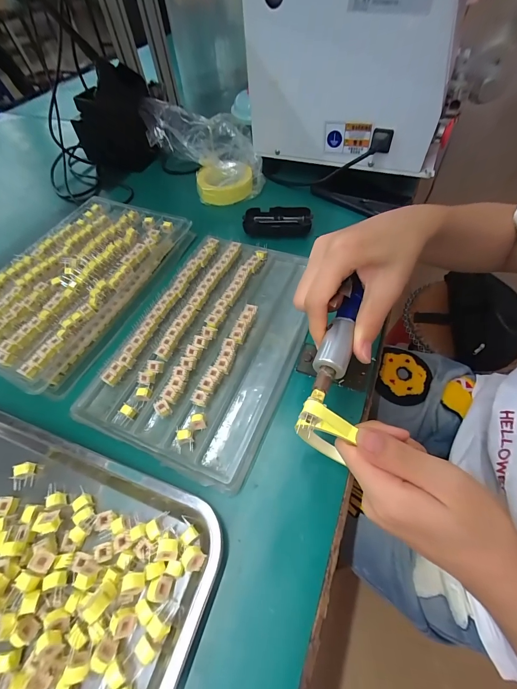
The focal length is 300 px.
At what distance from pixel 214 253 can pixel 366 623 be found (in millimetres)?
1034

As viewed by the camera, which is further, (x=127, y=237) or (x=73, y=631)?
(x=127, y=237)

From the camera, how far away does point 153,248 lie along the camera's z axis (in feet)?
1.45

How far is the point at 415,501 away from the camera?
0.591 feet

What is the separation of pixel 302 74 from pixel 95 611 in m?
0.70

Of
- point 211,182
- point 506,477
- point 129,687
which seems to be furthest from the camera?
point 211,182

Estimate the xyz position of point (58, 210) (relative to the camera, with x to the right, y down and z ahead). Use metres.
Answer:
(-0.403, -0.270, 0.595)

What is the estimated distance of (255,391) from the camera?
13.32 inches

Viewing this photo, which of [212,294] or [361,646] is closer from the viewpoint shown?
[212,294]

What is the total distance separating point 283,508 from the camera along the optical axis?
27.9cm

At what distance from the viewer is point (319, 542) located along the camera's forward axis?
0.865 feet

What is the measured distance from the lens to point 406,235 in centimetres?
23.0

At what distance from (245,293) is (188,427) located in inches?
7.88

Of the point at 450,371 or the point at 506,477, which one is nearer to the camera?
the point at 506,477

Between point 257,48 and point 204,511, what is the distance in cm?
61.2

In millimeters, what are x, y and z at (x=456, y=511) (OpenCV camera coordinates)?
(117, 98, 177)

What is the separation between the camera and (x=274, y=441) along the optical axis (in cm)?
31.5

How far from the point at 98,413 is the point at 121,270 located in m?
0.20

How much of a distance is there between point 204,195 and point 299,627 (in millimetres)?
604

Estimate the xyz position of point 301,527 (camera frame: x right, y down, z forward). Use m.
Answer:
(0.039, 0.166, 0.270)

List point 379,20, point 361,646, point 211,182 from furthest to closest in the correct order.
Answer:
point 361,646, point 211,182, point 379,20

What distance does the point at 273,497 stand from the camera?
0.28 m

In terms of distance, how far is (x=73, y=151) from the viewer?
26.69 inches
